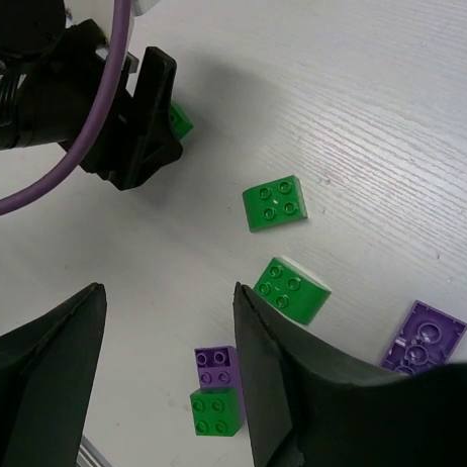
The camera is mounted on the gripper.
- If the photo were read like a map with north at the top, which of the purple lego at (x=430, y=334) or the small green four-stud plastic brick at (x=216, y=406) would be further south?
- The small green four-stud plastic brick.
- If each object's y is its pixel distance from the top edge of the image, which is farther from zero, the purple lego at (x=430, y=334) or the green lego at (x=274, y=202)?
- The purple lego.
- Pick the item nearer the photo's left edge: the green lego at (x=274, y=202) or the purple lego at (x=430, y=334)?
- The green lego.
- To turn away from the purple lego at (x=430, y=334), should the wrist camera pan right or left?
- Left.
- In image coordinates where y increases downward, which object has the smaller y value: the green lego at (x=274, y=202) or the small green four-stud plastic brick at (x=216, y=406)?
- The green lego.
